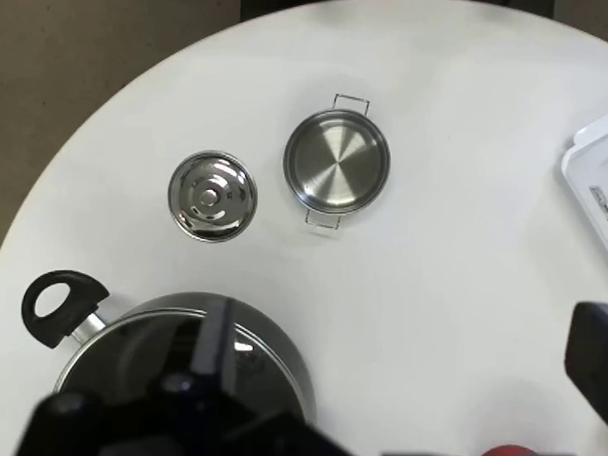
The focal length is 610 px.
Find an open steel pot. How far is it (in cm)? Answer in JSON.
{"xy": [337, 162], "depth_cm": 60.2}
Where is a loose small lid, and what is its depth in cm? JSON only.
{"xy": [213, 197], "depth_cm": 63.9}
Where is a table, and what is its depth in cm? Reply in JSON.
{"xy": [449, 269], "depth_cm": 62.3}
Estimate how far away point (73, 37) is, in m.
1.386
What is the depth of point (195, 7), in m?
1.340
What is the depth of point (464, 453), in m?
0.644
